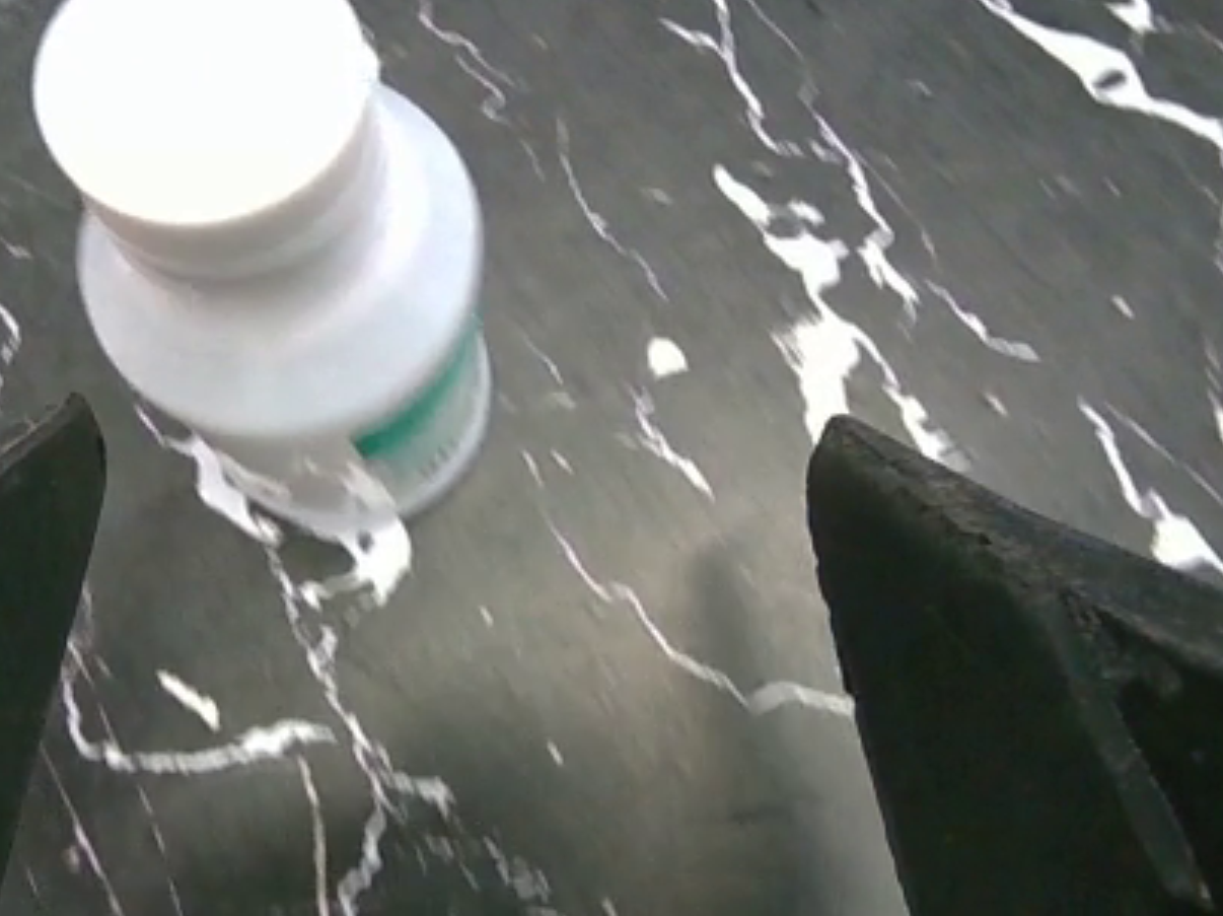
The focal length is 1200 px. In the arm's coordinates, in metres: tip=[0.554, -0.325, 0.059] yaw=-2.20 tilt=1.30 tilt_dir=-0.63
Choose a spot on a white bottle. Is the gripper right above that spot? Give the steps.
White bottle: pixel (284, 229)
Spot straight below the gripper: (447, 449)
Offset right in the picture ≈ -0.014 m
Offset up in the picture ≈ 0.005 m
Picture right, in the arm's axes = (cos(yaw), sin(yaw)) = (cos(-2.20), sin(-2.20)) = (-0.589, -0.808)
Picture up, in the arm's axes = (-sin(yaw), cos(yaw)) = (0.808, -0.589)
Move = offset right · picture right + offset up · picture up = -0.014 · (-0.589, -0.808) + 0.005 · (0.808, -0.589) = (0.012, 0.008) m
Goal = tip + move = (0.554, -0.325) + (0.012, 0.008) = (0.566, -0.317) m
Distance to move = √(0.012² + 0.008²) = 0.014 m
Lined up (within 0.02 m)? 0.014 < 0.02, so yes
